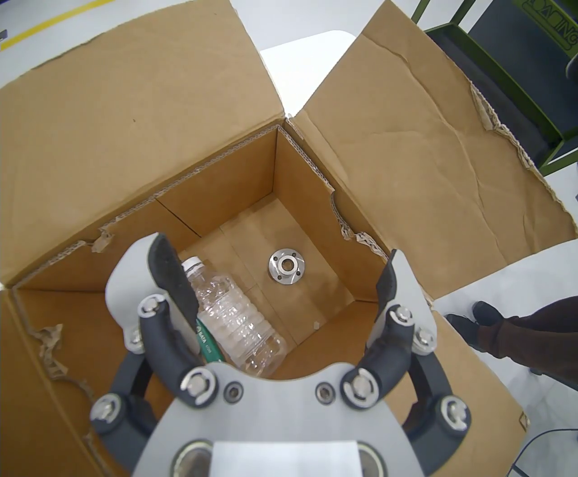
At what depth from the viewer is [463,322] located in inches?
36.54

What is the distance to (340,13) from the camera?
141.6cm

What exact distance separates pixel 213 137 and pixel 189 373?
0.671ft

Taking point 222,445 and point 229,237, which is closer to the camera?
point 222,445

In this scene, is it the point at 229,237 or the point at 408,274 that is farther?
the point at 229,237

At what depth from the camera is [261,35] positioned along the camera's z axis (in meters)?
1.28

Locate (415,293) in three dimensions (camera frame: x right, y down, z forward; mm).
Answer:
(59, 23, 93)

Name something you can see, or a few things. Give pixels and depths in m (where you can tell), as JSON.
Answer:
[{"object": "box", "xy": [406, 148], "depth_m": 0.182}, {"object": "clear plastic bottle", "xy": [235, 316]}, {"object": "round metal flange", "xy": [286, 266], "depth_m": 0.342}]

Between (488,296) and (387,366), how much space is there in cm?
141.9

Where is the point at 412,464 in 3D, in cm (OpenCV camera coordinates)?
(3.0, 5.2, 4.5)

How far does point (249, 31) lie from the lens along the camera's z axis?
128.0 centimetres

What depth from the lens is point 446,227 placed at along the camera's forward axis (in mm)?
184

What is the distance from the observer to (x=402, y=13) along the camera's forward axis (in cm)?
15.2

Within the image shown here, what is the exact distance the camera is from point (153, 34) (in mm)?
181

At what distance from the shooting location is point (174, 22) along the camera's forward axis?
18.5cm

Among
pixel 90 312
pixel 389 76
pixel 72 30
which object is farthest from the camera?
pixel 72 30

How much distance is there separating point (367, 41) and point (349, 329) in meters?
0.30
